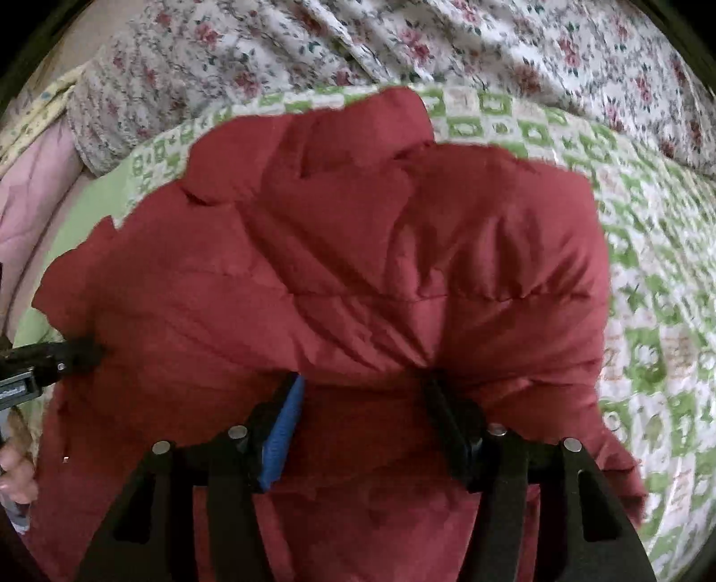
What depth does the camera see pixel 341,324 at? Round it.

~11 centimeters.

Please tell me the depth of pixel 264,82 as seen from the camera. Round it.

~27 centimeters.

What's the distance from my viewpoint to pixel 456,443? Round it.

~8 centimeters.

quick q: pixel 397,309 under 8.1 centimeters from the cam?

No.

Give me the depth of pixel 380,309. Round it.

~11 centimeters.

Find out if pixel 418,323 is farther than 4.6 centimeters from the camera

Yes.

